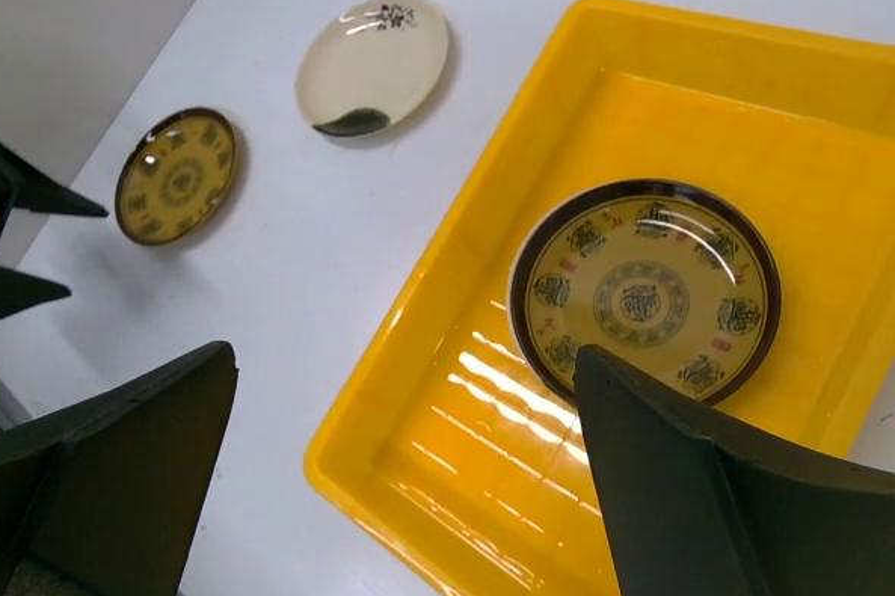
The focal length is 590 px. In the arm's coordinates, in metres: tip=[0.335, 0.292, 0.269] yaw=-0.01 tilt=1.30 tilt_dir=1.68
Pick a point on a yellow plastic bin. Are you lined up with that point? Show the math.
Yellow plastic bin: at (503, 450)
Spot straight below the gripper: (581, 458)
Error right in the picture ≈ -0.048 m
Error up in the picture ≈ 0.007 m
Picture right, in the arm's axes = (cos(yaw), sin(yaw)) = (cos(-0.01), sin(-0.01)) = (1.000, -0.010)
Picture up, in the arm's axes = (-sin(yaw), cos(yaw)) = (0.010, 1.000)
Move = error right × picture right + error up × picture up = -0.048 × (1.000, -0.010) + 0.007 × (0.010, 1.000) = (-0.048, 0.007) m
Goal = tip + move = (0.335, 0.292) + (-0.048, 0.007) = (0.287, 0.299) m
Length of the move = √((-0.048)² + 0.007²) = 0.049 m
Lined up (within 0.02 m)? 0.049 ≥ 0.02, so no
